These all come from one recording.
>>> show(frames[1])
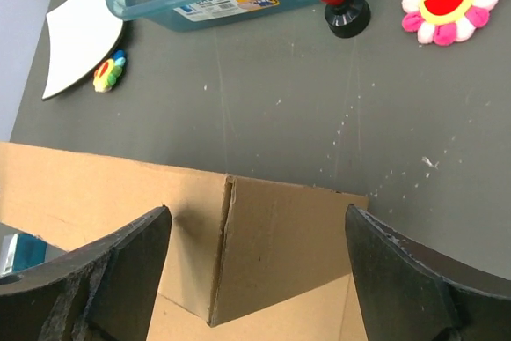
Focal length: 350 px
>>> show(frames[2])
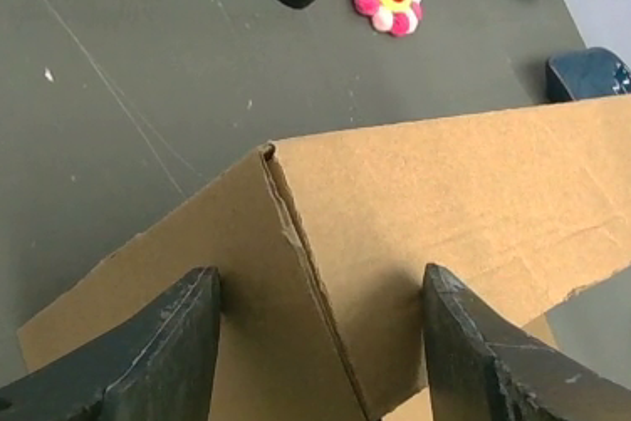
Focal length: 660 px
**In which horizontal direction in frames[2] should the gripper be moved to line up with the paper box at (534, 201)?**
right

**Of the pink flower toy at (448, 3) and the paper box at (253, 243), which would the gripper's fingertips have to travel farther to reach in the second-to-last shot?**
pink flower toy

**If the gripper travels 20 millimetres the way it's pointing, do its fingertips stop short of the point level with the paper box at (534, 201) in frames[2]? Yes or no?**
yes

